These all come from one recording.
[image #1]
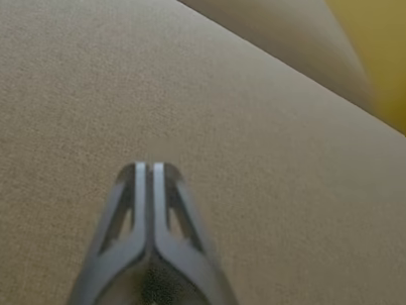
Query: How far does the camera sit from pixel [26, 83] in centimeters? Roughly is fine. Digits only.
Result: 26
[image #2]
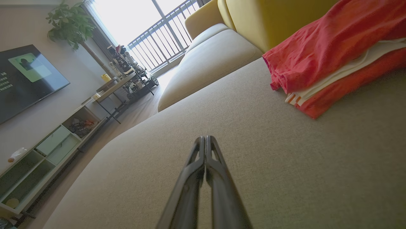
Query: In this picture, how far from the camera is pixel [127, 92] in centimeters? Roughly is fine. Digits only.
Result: 313
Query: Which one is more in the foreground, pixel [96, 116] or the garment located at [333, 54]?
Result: garment located at [333, 54]
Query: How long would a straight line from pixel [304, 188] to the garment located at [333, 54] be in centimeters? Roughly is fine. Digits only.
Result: 16
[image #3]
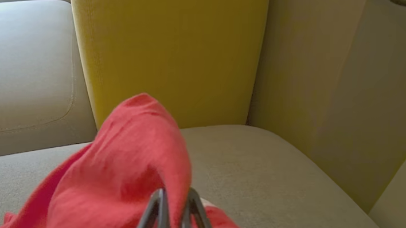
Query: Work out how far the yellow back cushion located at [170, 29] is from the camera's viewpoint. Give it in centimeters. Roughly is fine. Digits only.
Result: 45
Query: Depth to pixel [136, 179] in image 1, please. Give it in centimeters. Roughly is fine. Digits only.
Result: 10
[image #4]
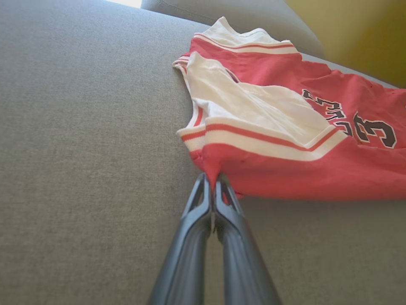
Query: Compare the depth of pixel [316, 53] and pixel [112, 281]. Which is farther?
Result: pixel [316, 53]
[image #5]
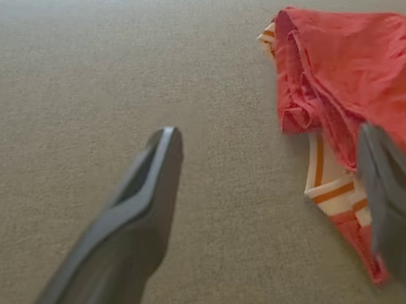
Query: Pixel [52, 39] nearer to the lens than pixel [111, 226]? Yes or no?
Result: No
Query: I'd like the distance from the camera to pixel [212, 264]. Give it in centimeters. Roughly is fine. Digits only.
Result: 21
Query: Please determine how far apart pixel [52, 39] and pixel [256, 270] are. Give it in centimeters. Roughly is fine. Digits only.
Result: 26
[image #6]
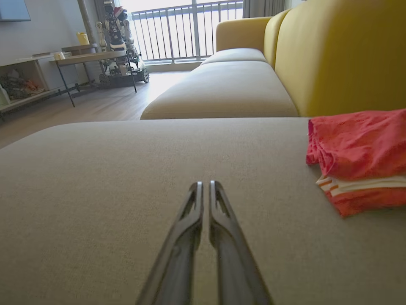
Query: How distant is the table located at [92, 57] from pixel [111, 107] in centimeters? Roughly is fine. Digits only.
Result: 68
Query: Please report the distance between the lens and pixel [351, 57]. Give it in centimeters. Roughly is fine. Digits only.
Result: 54
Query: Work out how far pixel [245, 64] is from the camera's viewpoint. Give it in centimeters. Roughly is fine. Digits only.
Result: 137
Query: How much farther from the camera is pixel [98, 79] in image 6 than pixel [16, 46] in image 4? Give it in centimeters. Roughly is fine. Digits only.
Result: 285
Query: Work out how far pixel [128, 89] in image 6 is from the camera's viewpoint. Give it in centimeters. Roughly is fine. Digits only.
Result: 274
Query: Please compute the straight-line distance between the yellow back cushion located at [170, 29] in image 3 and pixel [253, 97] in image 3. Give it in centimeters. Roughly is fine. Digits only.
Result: 21
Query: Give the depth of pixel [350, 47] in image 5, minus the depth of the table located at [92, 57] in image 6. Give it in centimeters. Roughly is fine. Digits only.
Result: -204
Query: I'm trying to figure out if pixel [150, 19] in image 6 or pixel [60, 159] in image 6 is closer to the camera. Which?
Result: pixel [60, 159] in image 6
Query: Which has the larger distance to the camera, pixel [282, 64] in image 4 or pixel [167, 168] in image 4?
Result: pixel [282, 64] in image 4
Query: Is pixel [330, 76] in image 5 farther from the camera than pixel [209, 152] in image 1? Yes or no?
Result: No
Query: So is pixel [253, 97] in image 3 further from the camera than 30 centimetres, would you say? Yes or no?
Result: Yes
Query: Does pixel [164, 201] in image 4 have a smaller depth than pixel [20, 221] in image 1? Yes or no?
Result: Yes
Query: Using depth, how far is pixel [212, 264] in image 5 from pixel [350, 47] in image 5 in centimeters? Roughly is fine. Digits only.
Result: 15
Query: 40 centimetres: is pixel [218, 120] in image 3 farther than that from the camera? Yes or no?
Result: Yes
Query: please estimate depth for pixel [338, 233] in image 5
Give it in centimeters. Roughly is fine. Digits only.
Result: 21
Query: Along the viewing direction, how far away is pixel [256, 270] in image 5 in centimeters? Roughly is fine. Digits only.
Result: 21
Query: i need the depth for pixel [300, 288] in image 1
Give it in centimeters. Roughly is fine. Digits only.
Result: 29
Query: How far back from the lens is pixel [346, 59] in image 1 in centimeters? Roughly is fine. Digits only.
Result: 85
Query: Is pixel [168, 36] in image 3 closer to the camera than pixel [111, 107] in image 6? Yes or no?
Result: Yes
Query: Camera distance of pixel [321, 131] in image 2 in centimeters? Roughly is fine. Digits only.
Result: 18
